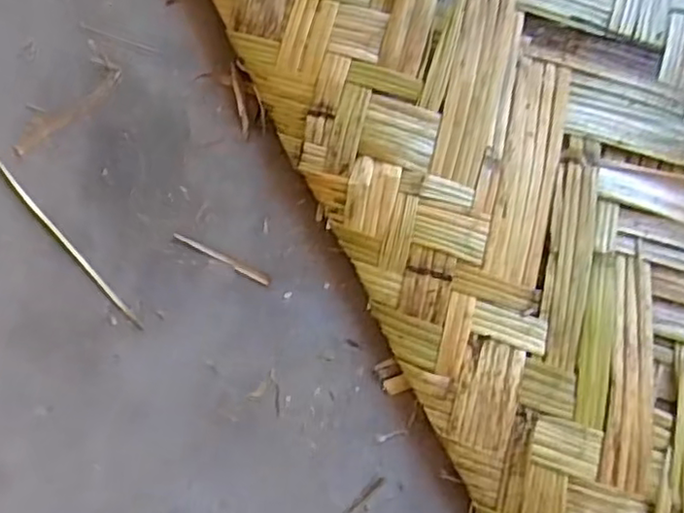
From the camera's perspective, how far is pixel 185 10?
18.11 inches

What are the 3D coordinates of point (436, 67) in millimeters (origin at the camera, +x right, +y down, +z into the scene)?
(58, -116, 417)

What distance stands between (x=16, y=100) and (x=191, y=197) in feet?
0.462

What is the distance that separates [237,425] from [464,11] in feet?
0.976

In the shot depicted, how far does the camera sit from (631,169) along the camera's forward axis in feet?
1.442

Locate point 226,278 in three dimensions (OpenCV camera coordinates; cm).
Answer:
(-7.4, 1.4, 42.6)

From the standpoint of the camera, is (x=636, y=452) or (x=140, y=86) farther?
(x=140, y=86)

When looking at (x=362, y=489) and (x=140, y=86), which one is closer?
(x=362, y=489)

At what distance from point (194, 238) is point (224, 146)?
6.5cm

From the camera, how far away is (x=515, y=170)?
420 millimetres

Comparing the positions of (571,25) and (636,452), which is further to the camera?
(571,25)

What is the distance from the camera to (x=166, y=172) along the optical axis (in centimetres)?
43.8

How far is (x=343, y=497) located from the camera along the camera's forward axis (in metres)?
0.408

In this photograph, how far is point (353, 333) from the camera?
42.2 cm

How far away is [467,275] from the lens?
40.8 cm

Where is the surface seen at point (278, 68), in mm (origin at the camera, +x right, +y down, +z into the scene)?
(-40, -119, 423)

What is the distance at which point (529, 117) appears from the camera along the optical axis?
0.432m

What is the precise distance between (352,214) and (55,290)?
19.7 cm

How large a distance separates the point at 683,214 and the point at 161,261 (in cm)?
33.2

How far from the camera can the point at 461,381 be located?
1.303ft

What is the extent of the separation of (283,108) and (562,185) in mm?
181
